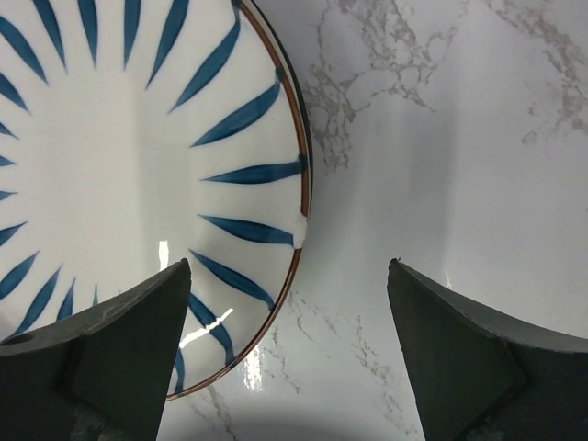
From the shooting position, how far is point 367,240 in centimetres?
17.9

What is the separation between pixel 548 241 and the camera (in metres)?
0.16

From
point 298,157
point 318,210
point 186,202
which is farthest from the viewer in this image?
point 318,210

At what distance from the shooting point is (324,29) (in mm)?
168

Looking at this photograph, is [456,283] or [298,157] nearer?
[298,157]

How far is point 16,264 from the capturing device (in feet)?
0.60

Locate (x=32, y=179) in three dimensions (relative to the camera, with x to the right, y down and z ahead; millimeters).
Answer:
(-128, -21, 175)

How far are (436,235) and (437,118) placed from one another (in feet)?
0.18

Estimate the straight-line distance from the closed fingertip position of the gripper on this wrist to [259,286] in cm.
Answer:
1.3

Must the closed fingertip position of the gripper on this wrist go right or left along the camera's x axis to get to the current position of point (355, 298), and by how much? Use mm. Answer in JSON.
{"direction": "right", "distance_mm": 34}

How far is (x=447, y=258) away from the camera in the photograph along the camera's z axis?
0.567 ft

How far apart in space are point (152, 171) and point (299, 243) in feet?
0.25

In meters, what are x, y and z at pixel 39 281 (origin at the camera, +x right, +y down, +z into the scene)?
(-0.129, 0.031, 0.182)

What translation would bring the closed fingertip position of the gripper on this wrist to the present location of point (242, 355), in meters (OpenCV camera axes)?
(-0.019, 0.036, 0.002)

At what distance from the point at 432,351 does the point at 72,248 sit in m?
0.17

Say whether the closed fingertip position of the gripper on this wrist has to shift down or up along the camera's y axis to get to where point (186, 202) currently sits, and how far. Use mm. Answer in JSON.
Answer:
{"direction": "up", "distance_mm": 29}

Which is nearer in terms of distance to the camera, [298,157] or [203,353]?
[298,157]

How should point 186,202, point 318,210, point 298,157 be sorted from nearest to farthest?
point 298,157, point 186,202, point 318,210

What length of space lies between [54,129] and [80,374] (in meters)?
0.14

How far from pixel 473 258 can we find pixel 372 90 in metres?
0.09

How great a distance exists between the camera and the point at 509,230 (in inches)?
6.51

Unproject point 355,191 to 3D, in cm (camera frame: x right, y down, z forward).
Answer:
(3.1, -1.5, 17.7)

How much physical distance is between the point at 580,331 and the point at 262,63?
0.18 metres

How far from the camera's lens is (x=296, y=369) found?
0.20 meters

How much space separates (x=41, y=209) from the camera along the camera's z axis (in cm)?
17.7

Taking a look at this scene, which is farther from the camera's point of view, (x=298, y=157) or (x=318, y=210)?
(x=318, y=210)

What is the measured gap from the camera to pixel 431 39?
159 millimetres
